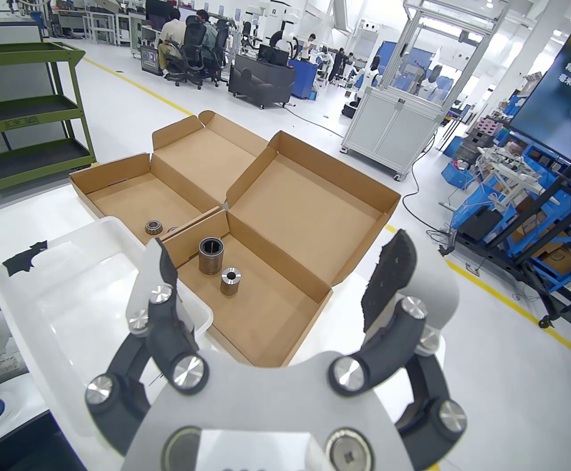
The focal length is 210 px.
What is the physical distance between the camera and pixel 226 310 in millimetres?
423

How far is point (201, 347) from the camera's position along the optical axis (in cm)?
37.1

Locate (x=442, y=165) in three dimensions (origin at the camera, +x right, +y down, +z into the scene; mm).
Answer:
(2915, -1117, 3660)

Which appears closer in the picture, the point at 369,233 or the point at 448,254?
the point at 369,233

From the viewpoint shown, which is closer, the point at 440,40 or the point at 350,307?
the point at 350,307

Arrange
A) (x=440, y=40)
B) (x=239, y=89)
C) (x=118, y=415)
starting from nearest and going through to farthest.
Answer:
(x=118, y=415)
(x=440, y=40)
(x=239, y=89)

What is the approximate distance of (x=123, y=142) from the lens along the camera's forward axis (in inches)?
66.36

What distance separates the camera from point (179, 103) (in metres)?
2.522

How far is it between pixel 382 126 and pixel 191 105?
7.724 feet

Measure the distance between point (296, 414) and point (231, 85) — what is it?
12.807ft

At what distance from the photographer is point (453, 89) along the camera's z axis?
204.9cm

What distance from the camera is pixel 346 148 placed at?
2.911m

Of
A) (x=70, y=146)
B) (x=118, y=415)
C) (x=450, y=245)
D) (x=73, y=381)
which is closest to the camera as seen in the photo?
(x=118, y=415)

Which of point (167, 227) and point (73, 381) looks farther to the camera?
point (167, 227)

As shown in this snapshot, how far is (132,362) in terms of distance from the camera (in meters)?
0.072

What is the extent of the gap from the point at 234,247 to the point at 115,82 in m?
3.370

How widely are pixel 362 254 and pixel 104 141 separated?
210.6 cm

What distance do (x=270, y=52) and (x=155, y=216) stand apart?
3.384 metres

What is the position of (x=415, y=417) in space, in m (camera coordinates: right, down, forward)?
(0.044, 0.061, 0.063)

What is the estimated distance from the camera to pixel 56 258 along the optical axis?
0.353 meters

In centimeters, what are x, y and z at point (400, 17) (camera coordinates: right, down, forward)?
(264.0, -457.4, 420.7)

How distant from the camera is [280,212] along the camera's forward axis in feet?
1.643

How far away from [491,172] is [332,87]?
5.201m
